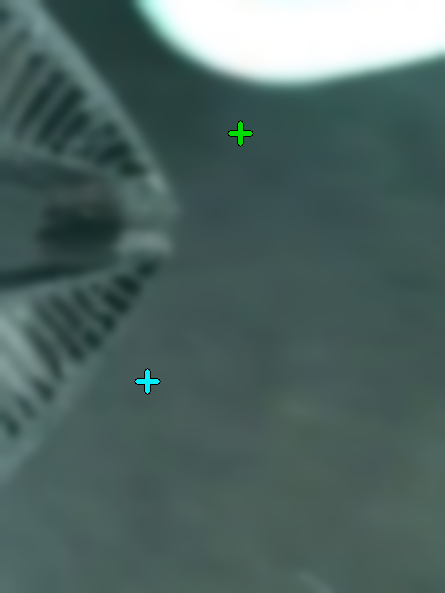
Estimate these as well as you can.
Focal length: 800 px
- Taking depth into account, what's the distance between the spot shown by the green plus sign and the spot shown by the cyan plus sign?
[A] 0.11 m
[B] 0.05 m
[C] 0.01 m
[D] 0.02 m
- B
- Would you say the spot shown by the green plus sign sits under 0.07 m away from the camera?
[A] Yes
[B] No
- B
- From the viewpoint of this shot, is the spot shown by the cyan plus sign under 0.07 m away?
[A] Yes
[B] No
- B
